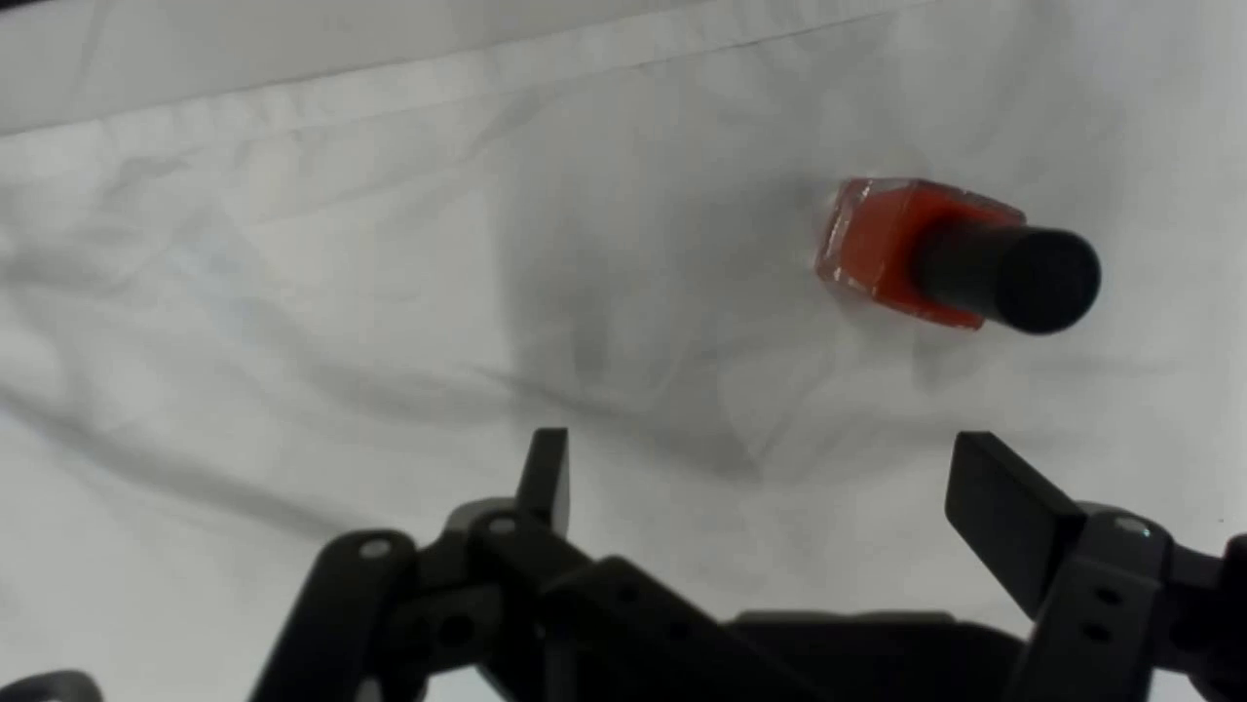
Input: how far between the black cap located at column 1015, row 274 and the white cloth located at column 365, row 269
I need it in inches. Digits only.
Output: 6.1
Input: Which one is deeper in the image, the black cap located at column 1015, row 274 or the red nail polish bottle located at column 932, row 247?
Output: red nail polish bottle
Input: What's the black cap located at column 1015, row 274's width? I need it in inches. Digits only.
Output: 0.6
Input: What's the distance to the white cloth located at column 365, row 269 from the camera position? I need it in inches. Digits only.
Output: 7.6
